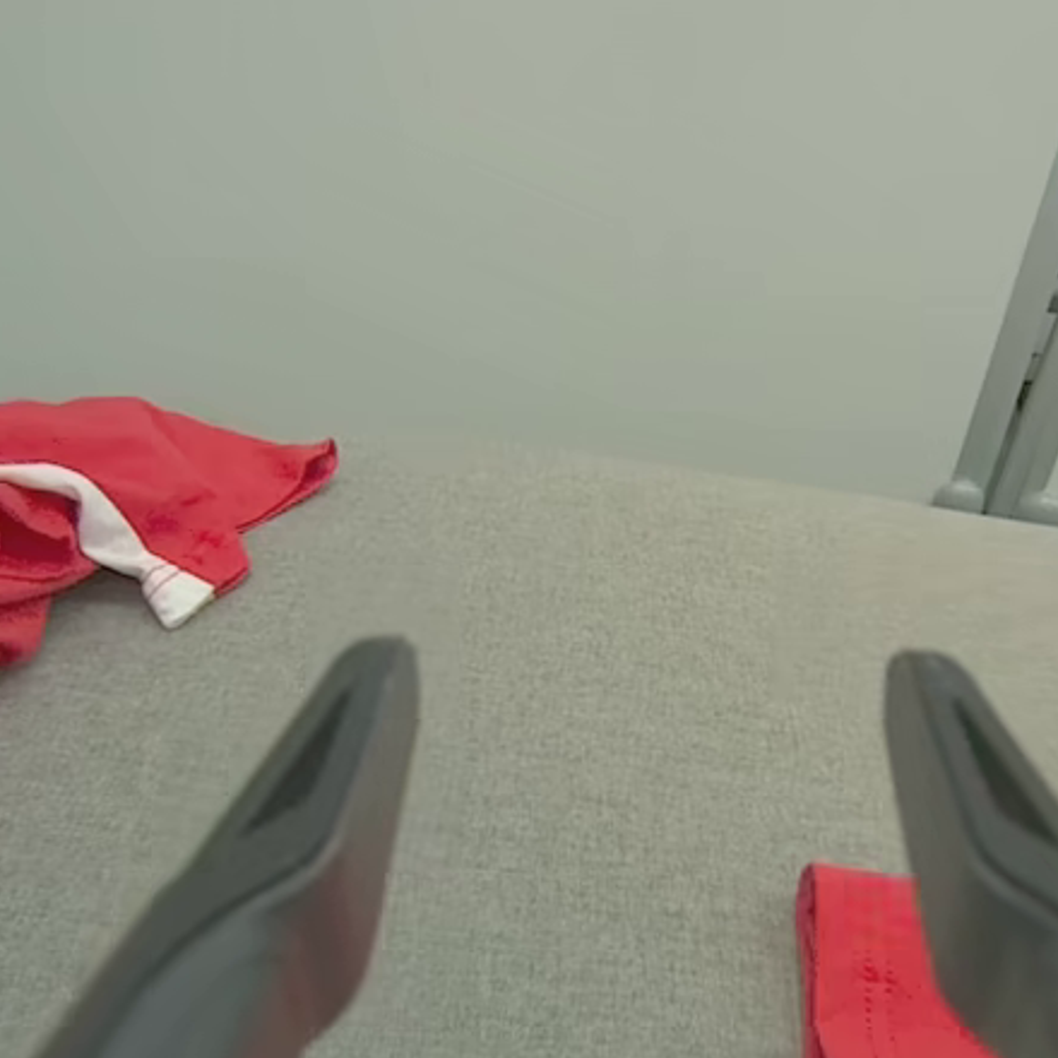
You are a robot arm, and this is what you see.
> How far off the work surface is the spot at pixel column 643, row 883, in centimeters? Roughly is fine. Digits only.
0
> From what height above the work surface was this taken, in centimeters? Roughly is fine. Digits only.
23
